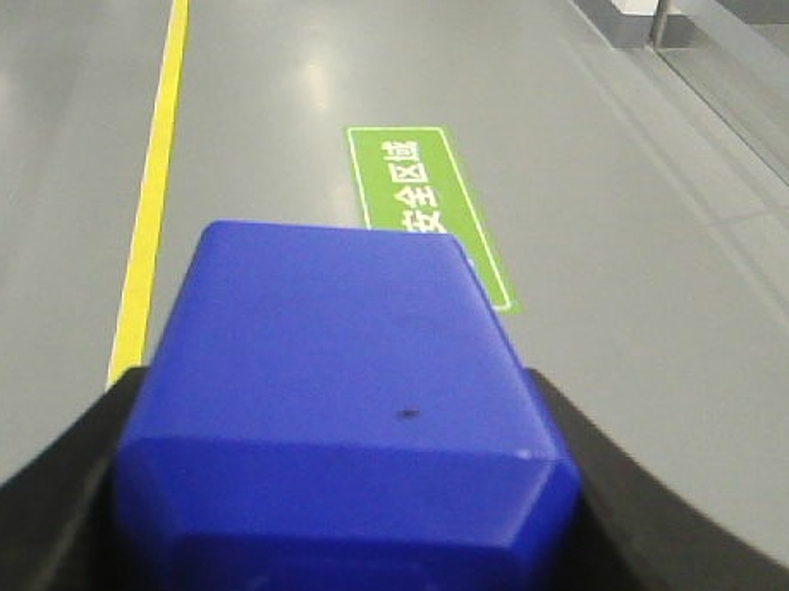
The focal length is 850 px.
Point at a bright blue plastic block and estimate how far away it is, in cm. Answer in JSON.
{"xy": [329, 351], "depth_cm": 10.6}
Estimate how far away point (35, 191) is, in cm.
194.1
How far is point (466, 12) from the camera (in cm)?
302.1
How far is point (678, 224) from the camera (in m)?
1.978
